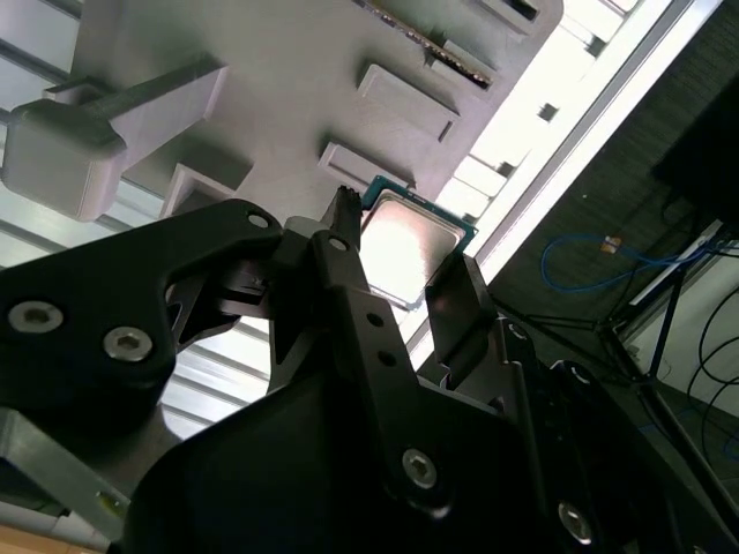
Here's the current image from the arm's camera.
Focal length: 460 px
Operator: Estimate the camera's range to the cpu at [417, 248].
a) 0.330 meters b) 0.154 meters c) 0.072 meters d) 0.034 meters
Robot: b) 0.154 meters
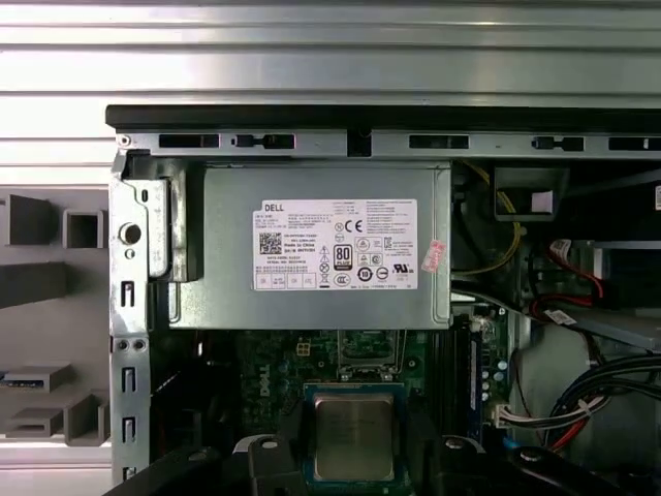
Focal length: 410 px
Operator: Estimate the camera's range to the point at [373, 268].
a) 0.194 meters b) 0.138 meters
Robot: a) 0.194 meters
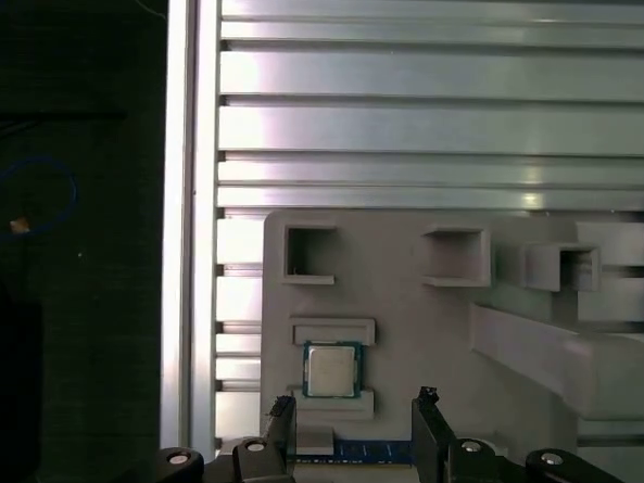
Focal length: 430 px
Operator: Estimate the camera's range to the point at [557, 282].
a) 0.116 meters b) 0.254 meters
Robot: b) 0.254 meters
